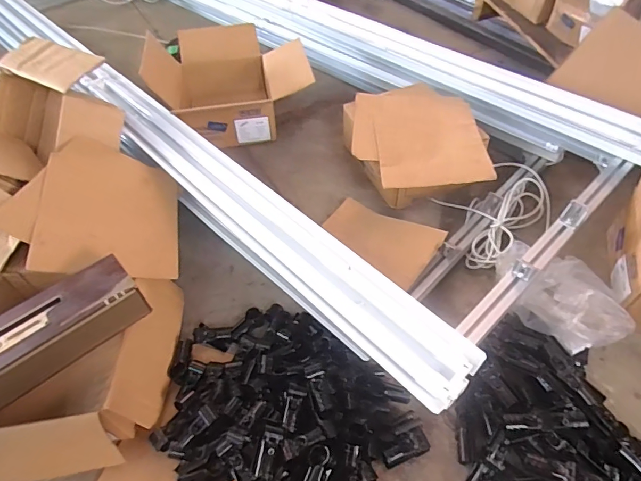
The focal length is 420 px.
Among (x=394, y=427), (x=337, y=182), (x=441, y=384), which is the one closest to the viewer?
(x=441, y=384)

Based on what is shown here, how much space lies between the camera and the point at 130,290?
0.724m

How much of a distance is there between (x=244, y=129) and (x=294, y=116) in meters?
0.227

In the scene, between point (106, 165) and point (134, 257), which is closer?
point (134, 257)

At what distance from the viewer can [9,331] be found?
27.01 inches

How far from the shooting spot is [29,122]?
3.954ft

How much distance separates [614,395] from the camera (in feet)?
2.575

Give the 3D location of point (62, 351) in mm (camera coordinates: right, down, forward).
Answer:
(-433, 187, 712)

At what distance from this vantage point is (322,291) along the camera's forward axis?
2.395ft

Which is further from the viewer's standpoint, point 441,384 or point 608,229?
point 608,229

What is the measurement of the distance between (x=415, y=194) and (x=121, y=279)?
2.300 feet

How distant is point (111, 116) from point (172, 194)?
0.251 meters

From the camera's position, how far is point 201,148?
103.9 cm

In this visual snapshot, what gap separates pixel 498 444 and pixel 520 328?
24.5cm

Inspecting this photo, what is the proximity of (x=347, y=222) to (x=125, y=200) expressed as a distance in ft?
1.693

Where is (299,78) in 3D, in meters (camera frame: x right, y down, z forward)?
(-0.064, -0.490, 1.283)

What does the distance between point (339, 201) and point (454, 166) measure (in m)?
0.306

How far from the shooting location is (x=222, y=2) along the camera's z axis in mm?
2027

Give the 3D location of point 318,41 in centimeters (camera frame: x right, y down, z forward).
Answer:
(-0.7, -74.7, 159.2)

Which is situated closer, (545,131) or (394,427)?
(394,427)

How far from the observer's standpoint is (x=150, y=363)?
0.776 meters

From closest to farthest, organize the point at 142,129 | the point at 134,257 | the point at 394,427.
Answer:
the point at 394,427 → the point at 134,257 → the point at 142,129

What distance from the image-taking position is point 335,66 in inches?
61.18
